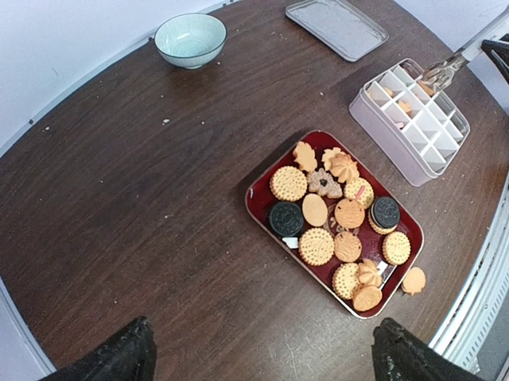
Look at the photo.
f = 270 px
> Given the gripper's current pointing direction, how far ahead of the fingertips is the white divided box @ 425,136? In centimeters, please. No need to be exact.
31
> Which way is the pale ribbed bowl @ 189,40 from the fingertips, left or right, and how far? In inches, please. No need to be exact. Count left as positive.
5
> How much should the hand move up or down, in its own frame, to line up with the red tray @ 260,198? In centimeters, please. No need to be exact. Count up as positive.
-6
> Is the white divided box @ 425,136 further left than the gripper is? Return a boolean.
False
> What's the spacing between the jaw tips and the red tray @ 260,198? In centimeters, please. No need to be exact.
26
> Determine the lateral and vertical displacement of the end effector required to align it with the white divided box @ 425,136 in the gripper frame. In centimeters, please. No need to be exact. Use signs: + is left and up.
-25, 3
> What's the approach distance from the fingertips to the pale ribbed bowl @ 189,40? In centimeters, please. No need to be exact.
39
